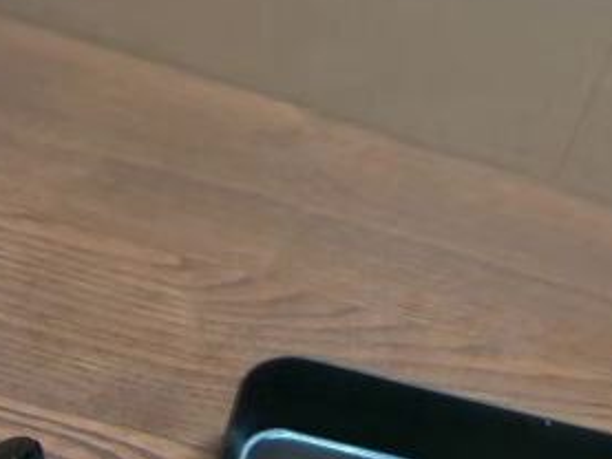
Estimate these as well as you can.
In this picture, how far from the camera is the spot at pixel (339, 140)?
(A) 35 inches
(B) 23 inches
B
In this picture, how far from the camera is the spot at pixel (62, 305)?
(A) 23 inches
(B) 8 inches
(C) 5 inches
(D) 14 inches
D
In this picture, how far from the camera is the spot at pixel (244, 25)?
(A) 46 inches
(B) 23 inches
B
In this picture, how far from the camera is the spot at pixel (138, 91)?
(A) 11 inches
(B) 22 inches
B
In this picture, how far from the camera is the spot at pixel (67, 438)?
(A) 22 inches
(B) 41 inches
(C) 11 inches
C
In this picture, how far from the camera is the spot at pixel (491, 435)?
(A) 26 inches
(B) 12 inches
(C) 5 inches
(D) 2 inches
B
